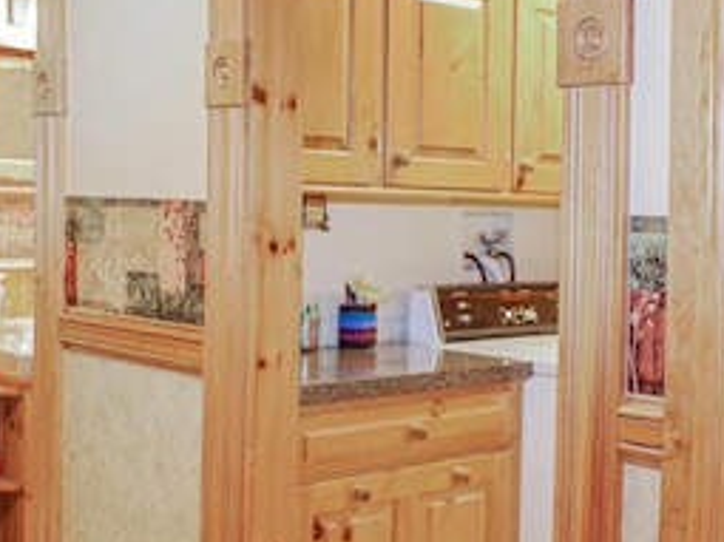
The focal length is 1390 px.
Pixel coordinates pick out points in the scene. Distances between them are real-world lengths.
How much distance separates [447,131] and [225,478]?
127 cm

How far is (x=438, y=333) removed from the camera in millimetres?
4025

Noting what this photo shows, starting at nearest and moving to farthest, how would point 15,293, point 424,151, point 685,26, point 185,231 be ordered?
1. point 685,26
2. point 185,231
3. point 424,151
4. point 15,293

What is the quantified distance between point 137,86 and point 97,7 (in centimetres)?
26

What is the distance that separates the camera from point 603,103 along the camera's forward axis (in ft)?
6.97

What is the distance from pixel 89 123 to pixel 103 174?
0.14 m

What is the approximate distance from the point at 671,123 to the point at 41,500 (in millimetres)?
2117

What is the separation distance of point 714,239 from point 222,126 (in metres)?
1.25

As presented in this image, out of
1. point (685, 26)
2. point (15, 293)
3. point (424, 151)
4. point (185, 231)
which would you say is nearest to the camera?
point (685, 26)

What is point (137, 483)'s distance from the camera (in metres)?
3.24

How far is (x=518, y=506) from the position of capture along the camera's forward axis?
142 inches

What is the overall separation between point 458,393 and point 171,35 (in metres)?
1.08

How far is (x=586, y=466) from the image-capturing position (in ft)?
7.02

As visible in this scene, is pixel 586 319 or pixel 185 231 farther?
pixel 185 231

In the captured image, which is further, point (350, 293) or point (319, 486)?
point (350, 293)

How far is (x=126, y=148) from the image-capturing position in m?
3.28

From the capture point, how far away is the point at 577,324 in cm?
215

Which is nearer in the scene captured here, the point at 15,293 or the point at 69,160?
the point at 69,160

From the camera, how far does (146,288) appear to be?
10.5 ft

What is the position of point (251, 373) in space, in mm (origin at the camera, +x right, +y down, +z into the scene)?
(-228, 213, 2901)

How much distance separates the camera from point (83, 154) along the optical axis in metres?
3.43

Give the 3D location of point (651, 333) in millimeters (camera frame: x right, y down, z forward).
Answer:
(440, 94, 2087)

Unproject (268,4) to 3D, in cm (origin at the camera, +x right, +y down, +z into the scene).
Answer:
(-19, -54, 292)
